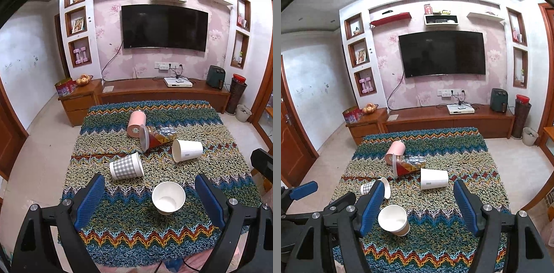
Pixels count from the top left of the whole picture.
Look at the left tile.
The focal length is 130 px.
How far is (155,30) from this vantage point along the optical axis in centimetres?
114.8

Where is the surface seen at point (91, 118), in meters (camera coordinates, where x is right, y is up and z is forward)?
(-0.215, 0.086, 0.592)

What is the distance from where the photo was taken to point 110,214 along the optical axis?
29.5 cm

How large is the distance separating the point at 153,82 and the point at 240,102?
148.7 cm

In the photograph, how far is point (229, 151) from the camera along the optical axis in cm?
39.3

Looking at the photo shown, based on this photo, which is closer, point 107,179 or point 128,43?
point 107,179

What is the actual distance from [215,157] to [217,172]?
0.06 meters

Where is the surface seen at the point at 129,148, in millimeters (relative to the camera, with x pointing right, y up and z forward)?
(-25, -42, 447)

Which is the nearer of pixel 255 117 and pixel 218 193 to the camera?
pixel 218 193

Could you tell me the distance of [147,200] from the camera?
0.32m

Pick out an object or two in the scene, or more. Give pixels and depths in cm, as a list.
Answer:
- lidded printed cup [157,138]: 39.1 cm
- pink cup [136,124]: 44.0 cm
- rug [127,235]: 25.3 cm
- plain white cup [187,150]: 35.0 cm
- checked cup [126,169]: 32.7 cm

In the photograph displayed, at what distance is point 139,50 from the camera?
1.39 metres

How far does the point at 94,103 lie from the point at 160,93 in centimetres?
75.9

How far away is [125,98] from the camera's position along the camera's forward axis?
4.723 feet

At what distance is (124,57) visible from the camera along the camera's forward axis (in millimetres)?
1455

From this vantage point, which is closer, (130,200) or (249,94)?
(130,200)

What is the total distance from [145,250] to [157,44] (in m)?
1.78

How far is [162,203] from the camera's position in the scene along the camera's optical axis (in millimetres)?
300
